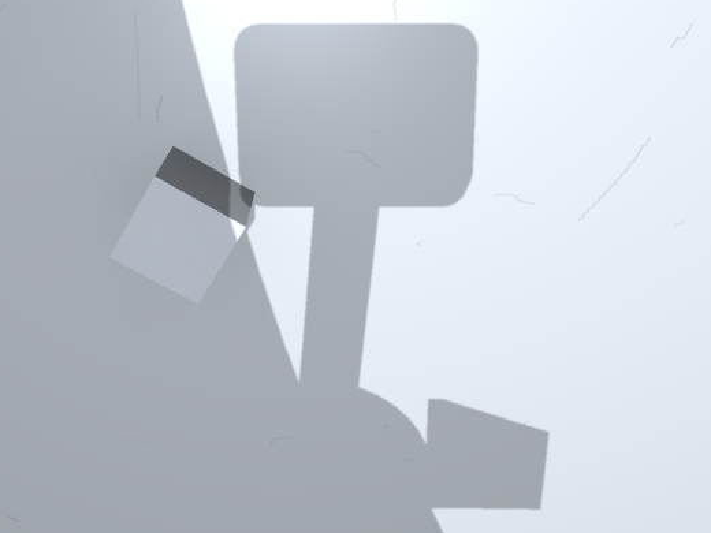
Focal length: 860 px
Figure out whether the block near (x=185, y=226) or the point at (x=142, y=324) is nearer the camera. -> the block near (x=185, y=226)
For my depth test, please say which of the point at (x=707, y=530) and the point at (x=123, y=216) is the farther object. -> the point at (x=707, y=530)
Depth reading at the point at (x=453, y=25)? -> 0.232 meters
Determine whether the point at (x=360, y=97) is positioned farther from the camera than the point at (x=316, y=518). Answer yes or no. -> no
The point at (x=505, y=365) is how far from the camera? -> 0.277 meters
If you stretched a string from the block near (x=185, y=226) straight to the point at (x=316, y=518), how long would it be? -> 0.128 meters
